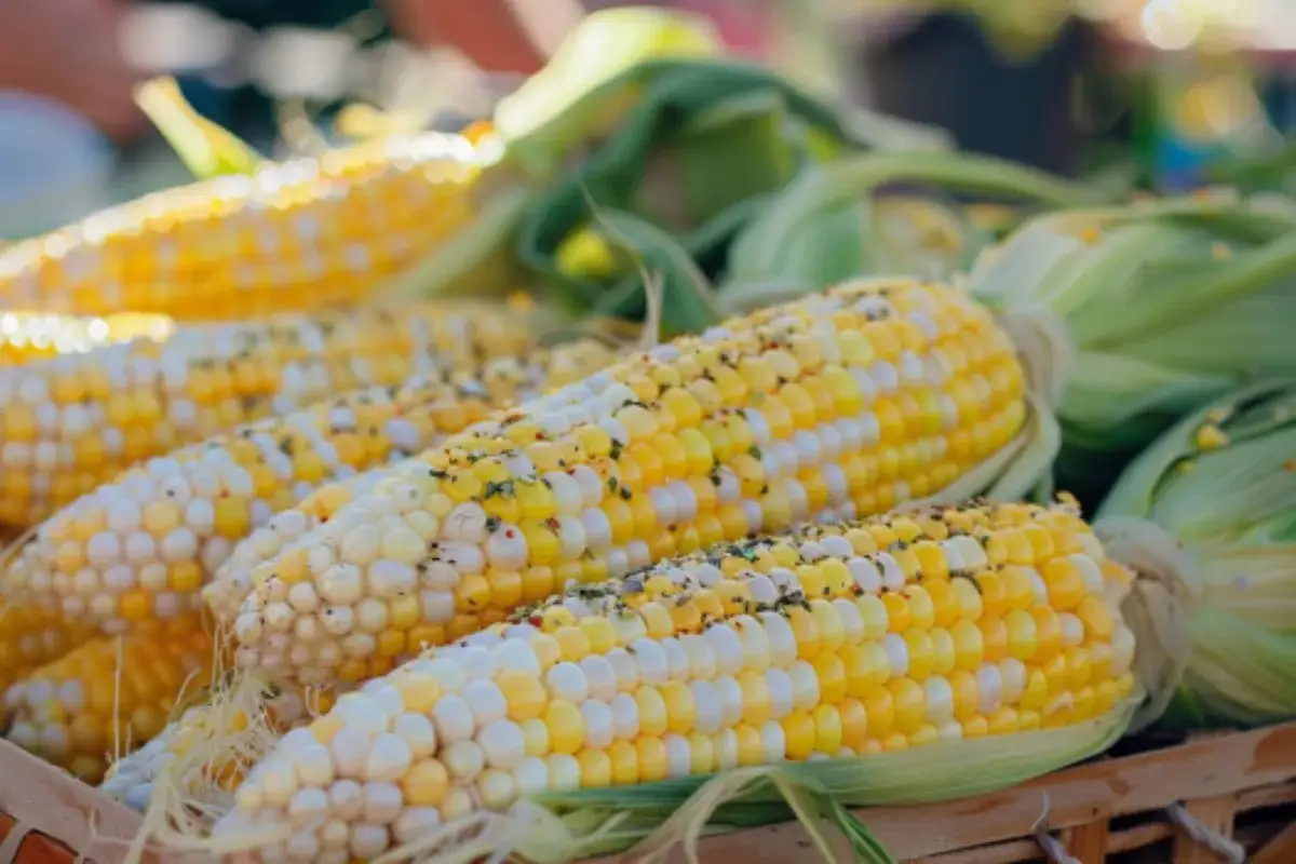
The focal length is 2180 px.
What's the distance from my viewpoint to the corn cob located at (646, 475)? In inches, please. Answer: roughly 16.6 in
